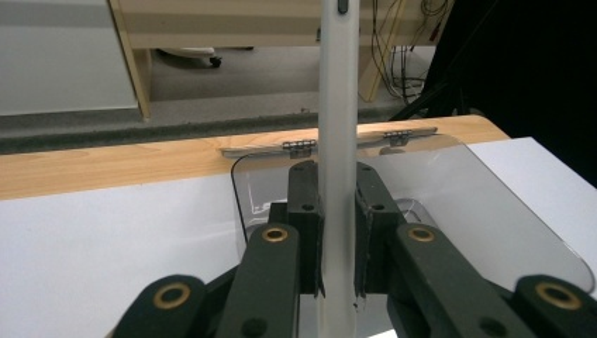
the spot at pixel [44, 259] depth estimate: 26.8 cm
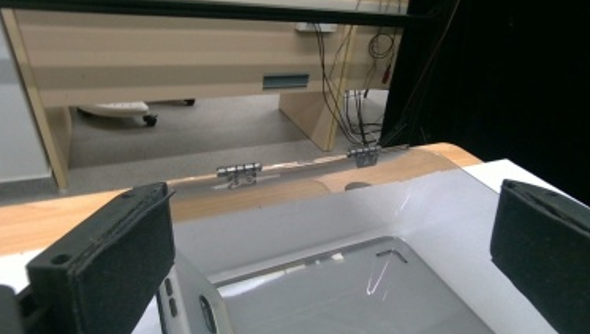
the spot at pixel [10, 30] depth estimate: 99.4 cm
